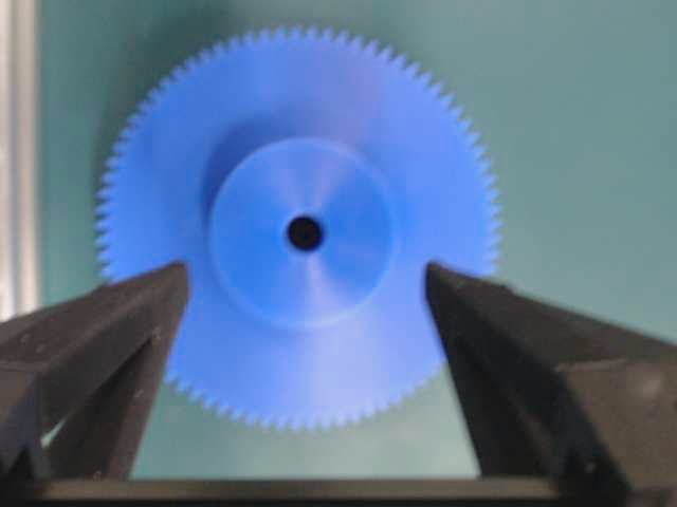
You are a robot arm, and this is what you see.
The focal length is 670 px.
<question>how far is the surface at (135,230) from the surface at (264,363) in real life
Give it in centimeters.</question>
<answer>6.0 cm.</answer>
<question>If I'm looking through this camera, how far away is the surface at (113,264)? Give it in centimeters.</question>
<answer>21.4 cm.</answer>
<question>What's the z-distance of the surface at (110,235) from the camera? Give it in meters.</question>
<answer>0.215 m.</answer>
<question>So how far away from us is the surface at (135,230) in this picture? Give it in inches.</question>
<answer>8.5 in.</answer>
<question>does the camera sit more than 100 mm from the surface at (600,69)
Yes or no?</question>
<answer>Yes.</answer>
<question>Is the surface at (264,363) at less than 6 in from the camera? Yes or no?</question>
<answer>No.</answer>
